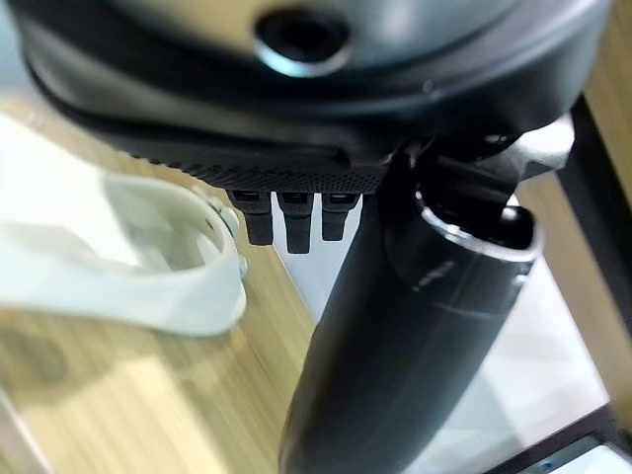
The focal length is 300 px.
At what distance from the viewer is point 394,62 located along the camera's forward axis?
0.05 meters

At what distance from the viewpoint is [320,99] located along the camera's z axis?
0.05 m

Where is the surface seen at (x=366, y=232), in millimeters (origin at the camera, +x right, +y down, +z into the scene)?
(8, -4, 66)

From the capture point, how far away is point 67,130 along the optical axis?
20.8 cm

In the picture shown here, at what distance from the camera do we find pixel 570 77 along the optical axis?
0.151 feet

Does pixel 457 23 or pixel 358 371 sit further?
pixel 358 371

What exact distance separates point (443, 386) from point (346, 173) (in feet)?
0.17

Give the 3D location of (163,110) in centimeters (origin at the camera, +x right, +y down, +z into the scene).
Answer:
(-2.8, -2.4, 5.1)

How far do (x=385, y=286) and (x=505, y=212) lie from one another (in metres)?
0.03

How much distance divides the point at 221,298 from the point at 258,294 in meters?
0.11

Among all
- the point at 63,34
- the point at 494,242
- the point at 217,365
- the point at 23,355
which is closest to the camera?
the point at 63,34

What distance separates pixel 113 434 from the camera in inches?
5.87

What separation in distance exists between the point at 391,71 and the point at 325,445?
0.09 meters

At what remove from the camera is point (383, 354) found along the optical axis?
0.07m

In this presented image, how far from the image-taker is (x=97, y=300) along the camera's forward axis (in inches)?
6.83

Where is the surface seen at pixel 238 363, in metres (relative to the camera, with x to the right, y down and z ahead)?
(-0.079, 0.099, 0.260)

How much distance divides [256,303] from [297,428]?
259 millimetres

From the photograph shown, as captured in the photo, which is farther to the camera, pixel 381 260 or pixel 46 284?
pixel 46 284

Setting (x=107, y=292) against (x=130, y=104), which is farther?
(x=107, y=292)

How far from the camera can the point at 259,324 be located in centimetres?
32.7

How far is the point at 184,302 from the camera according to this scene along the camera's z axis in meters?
0.21

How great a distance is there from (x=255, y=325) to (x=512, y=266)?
0.29 metres

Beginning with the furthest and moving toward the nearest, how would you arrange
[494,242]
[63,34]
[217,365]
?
[217,365] → [494,242] → [63,34]
